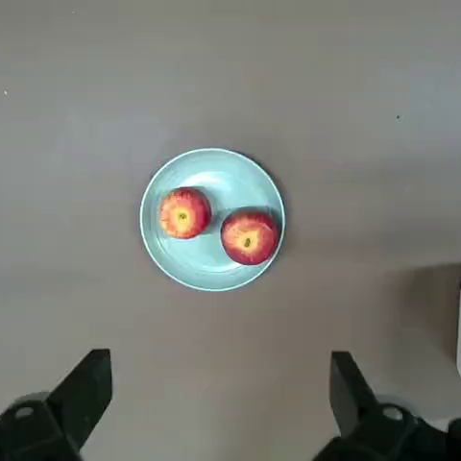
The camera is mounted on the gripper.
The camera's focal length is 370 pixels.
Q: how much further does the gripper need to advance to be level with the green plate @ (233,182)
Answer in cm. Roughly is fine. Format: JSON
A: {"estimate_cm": 38}
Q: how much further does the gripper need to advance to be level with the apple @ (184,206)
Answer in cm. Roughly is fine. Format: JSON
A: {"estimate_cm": 32}
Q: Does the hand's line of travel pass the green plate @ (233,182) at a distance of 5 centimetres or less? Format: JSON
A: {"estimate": false}
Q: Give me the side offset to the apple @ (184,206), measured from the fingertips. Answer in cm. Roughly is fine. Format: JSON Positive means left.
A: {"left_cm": 7}
